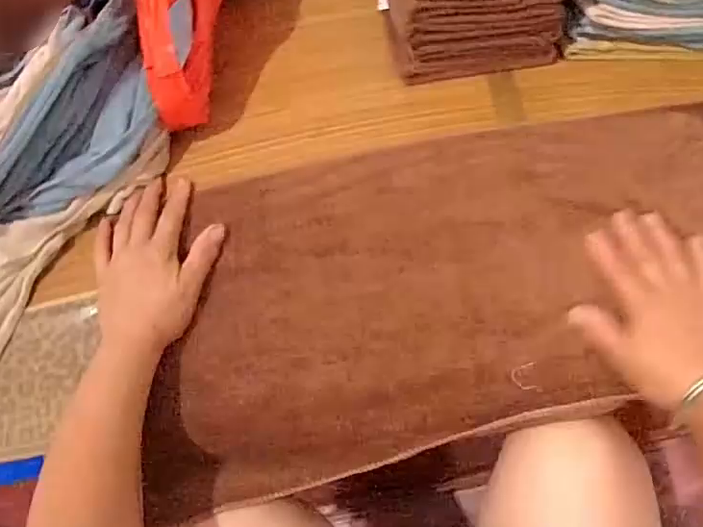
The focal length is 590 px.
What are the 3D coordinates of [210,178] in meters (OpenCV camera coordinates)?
(-0.126, -0.076, 0.506)

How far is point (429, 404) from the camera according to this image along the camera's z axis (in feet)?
1.344

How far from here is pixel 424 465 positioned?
2.609ft

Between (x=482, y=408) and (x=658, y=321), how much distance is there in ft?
0.473

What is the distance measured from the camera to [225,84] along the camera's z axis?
21.88 inches

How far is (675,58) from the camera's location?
0.502m

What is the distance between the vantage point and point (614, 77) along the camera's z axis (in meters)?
0.504

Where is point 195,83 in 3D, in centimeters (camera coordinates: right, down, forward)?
(-14.9, -16.4, 51.2)

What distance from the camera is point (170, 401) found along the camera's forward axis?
0.432m

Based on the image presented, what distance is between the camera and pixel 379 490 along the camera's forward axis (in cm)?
79.7

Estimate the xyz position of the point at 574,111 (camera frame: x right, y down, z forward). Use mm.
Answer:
(191, -142, 492)

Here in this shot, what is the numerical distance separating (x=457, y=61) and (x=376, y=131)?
0.330 ft

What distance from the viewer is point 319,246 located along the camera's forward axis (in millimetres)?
459

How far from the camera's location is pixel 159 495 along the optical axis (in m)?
0.426

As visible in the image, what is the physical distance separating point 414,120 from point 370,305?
17.5cm
